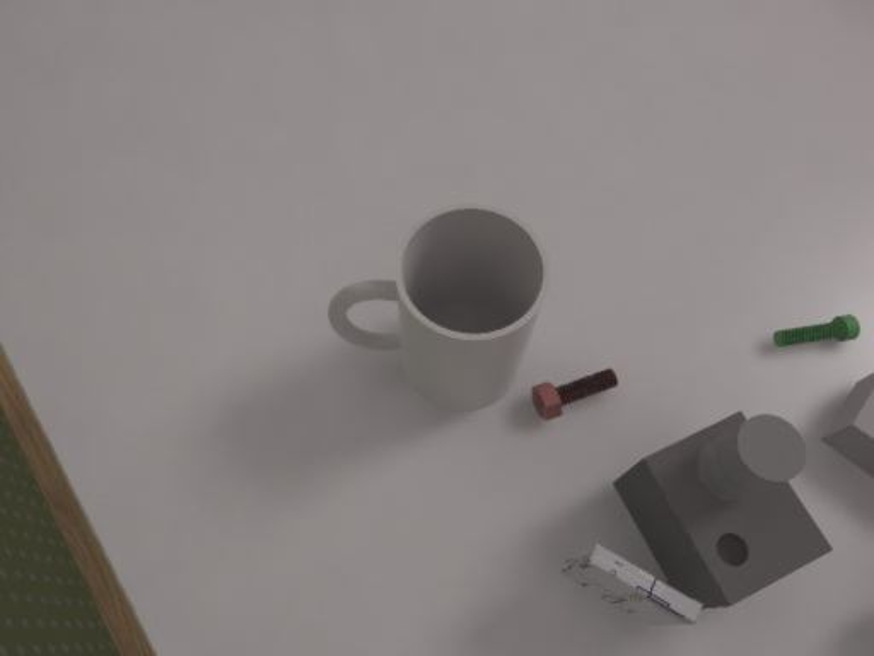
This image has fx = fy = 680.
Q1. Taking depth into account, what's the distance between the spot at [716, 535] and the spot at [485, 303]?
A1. 179 millimeters

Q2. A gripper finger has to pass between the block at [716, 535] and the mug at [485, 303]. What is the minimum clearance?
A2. 77 millimeters

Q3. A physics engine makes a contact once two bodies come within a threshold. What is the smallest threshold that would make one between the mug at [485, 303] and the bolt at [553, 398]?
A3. 11 millimeters

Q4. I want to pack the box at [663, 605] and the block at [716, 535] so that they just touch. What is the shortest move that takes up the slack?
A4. 13 millimeters

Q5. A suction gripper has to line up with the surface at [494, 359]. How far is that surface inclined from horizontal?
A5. 90°

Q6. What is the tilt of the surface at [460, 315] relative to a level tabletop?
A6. 0°

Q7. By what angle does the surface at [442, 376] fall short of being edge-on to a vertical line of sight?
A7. 0°

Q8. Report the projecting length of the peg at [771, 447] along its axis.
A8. 46 millimeters

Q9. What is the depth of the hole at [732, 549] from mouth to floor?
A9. 9 millimeters

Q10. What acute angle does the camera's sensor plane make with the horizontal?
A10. 24°

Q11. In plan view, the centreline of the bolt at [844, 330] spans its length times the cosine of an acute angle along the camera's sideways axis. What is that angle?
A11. 10°

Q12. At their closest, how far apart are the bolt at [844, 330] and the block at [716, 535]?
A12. 79 millimeters

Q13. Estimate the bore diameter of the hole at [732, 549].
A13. 15 millimeters

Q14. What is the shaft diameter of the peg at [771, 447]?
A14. 29 millimeters

